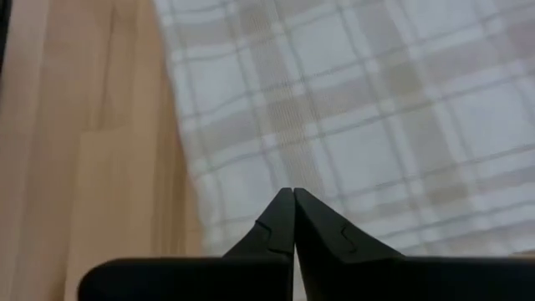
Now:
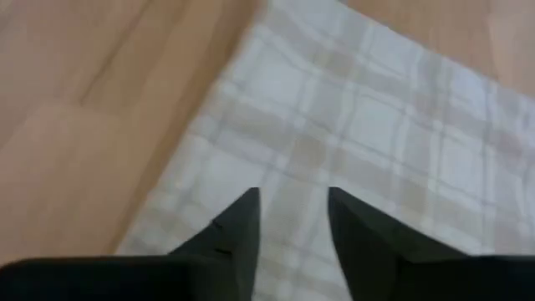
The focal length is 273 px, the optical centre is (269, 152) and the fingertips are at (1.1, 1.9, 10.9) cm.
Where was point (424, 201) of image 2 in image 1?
[416, 74]
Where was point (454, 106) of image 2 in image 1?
out of view
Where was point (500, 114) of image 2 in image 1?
out of view
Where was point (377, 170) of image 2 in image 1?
[355, 83]
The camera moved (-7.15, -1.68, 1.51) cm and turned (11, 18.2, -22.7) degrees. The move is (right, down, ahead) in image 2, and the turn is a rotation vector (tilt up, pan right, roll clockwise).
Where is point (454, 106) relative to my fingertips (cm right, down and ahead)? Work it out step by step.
Match in image 1: out of view, so can't triangulate
Depth by eye ≈ 22.2 cm
Right of the camera ≈ 15.2 cm
Down from the camera ≈ -3.8 cm
Offset = (right, down, depth) - fingertips = (15.2, -3.8, 22.2) - (1.1, 1.9, 10.9) = (14.1, -5.7, 11.3) cm
If I closed now, would that point be between the fingertips? no
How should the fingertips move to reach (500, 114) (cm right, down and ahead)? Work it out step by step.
Match in image 1: out of view, so can't triangulate
Depth by eye ≈ 23.3 cm
Right of the camera ≈ 20.0 cm
Down from the camera ≈ -3.3 cm
Offset = (right, down, depth) - fingertips = (20.0, -3.3, 23.3) - (1.1, 1.9, 10.9) = (18.9, -5.2, 12.4) cm
If I closed now, would that point be between the fingertips? no
